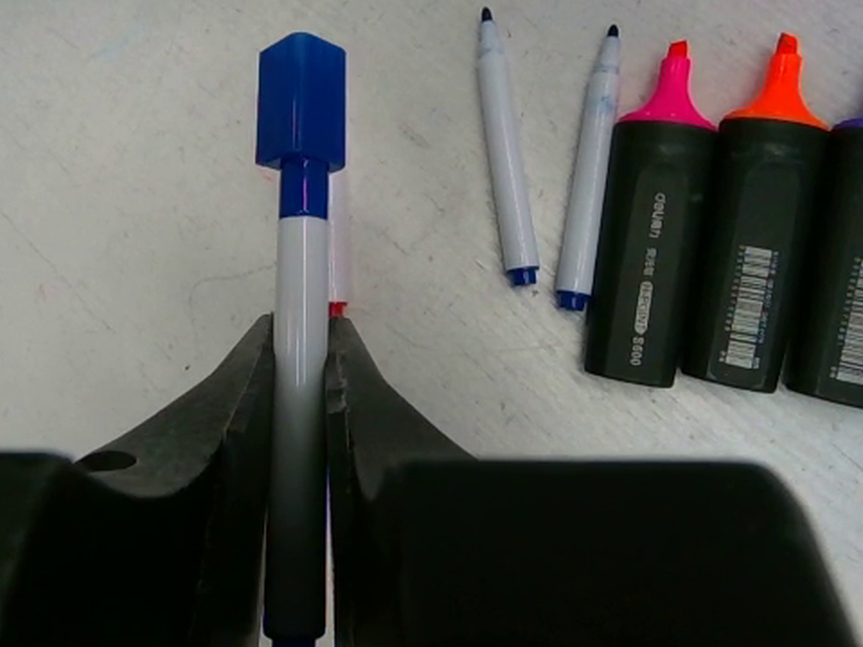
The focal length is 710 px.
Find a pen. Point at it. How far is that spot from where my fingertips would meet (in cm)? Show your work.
Where the fingertips would meet: at (305, 335), depth ≈ 14.9 cm
Pen: at (511, 196), depth ≈ 21.0 cm
Forward = object depth − fingertip depth = 21.0 − 14.9 = 6.1 cm
Right of the fingertips ≈ 5.9 cm
Down from the fingertips ≈ -3.4 cm
Distance = √(forward² + right² + down²) = √(6.1² + 5.9² + (-3.4)²) = 9.1 cm
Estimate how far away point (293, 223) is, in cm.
12.0
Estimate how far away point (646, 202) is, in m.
0.20
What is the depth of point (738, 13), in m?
0.21
